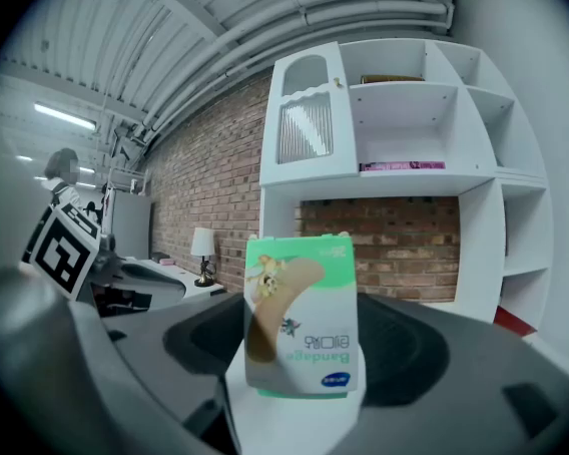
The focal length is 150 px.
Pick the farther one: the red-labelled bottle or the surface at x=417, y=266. I'd need a view that shows the red-labelled bottle, and this one doesn't.
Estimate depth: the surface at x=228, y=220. About 99.6 cm from the camera.
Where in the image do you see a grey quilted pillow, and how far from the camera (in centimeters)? No grey quilted pillow in view, so I can't say.
